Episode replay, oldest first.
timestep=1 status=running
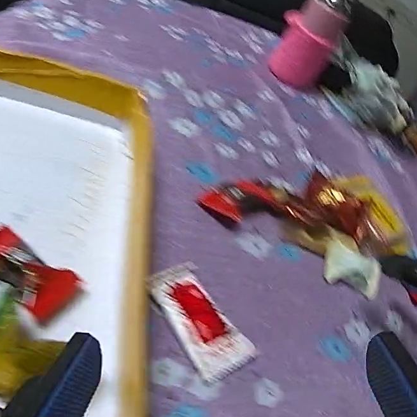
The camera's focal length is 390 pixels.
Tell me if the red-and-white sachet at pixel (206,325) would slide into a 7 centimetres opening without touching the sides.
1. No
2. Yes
2
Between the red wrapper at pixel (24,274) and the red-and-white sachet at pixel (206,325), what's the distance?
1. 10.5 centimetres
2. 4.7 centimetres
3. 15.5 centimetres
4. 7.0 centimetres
1
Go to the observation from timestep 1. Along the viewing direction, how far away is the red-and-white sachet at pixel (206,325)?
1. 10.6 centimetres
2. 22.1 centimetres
2
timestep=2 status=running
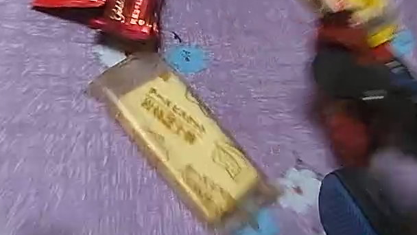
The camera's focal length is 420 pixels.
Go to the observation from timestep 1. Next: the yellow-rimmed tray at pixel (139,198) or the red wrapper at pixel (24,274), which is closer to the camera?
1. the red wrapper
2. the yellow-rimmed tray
1
